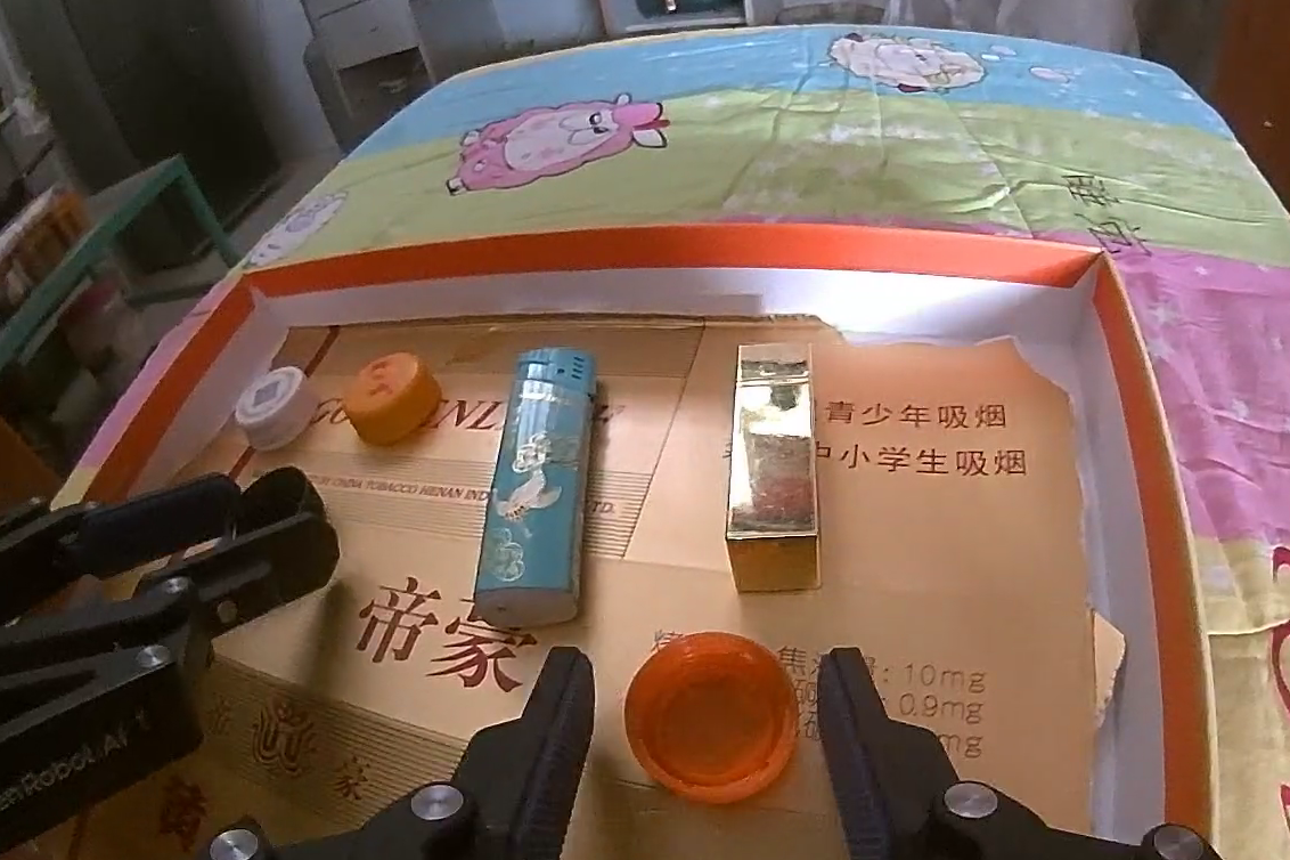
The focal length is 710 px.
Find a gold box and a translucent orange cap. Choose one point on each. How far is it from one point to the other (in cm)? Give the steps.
Gold box: at (770, 524), depth ≈ 13.2 cm
Translucent orange cap: at (708, 714), depth ≈ 12.2 cm
Offset across the image ≈ 3.6 cm
Depth offset = 13.2 − 12.2 = 1.0 cm
Straight-line distance = √(offset across the image² + depth offset²) = √(3.6² + 1.0²) = 3.7 cm
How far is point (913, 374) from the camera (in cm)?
17.6
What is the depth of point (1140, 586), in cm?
12.0
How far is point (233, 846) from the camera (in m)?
0.061
